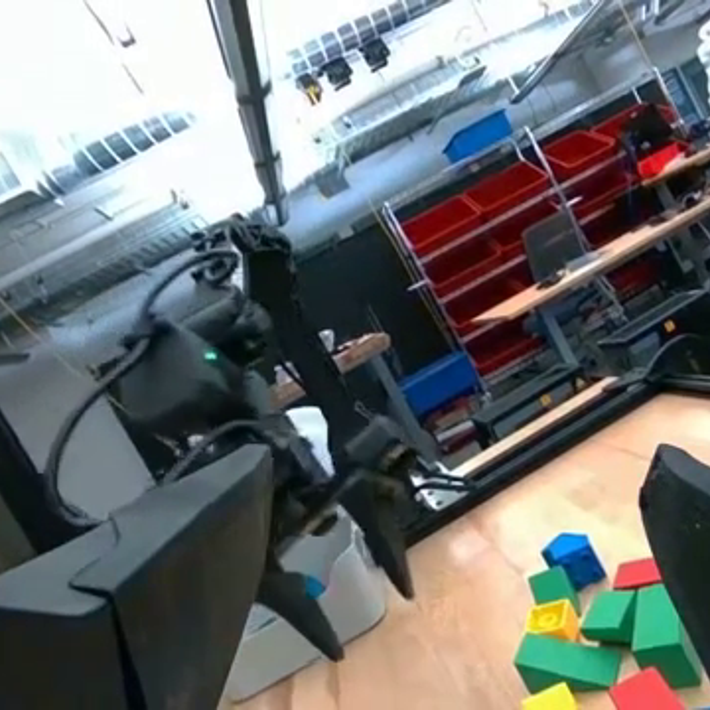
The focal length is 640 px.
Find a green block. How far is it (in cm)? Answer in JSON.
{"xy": [555, 661], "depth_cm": 41.9}
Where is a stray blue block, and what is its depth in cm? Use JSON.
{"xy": [568, 553], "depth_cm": 50.5}
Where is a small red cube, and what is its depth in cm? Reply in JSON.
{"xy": [639, 572], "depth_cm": 45.5}
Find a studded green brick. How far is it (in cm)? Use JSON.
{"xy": [608, 618], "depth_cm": 42.7}
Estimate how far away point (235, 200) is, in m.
4.87
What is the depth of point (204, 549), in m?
0.08
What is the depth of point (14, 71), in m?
3.20
